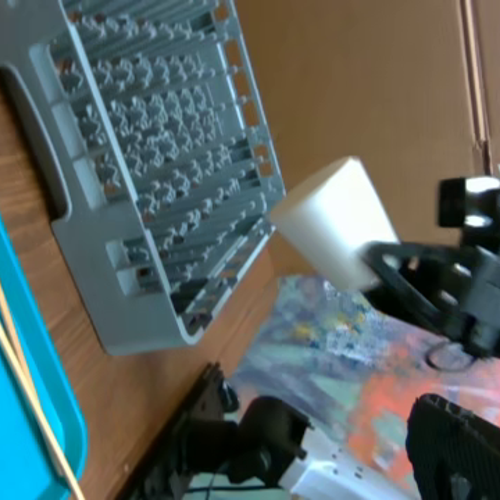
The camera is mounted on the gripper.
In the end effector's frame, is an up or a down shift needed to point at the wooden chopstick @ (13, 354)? Down
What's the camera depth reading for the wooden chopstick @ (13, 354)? Around 383 mm
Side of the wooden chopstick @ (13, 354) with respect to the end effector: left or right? Left
